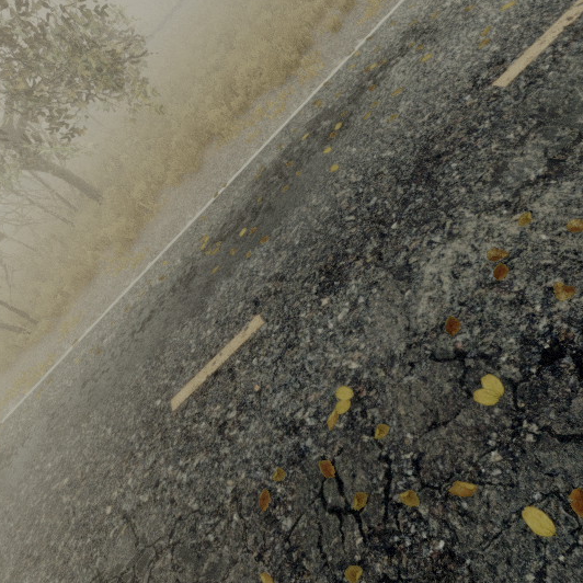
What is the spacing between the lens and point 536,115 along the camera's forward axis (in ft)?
10.2

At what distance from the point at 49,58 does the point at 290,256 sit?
7068 mm

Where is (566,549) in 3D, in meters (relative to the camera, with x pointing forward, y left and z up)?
(1.76, -1.43, -1.34)

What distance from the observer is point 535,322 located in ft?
7.63

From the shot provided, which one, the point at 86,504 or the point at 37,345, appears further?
the point at 37,345

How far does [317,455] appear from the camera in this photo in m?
2.79

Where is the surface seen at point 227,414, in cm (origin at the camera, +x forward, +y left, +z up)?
(357, 65, -125)

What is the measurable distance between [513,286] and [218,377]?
298cm

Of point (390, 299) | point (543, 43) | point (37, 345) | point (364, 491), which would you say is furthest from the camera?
point (37, 345)

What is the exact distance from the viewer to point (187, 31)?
1927 centimetres

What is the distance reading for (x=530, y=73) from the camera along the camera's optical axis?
3379 mm

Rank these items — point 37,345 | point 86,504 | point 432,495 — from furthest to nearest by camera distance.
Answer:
point 37,345, point 86,504, point 432,495

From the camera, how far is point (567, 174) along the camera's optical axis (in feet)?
8.77

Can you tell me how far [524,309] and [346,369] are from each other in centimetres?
141

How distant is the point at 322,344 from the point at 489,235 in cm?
170

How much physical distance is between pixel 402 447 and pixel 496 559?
759mm

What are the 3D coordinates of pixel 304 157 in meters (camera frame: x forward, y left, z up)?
(5.30, -0.20, 2.02)

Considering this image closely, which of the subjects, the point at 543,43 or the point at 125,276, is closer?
the point at 543,43

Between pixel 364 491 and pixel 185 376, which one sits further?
pixel 185 376

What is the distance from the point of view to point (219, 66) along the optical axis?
1197cm

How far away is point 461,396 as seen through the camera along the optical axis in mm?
2378

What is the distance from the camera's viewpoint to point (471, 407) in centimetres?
231

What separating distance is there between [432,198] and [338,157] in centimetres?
178
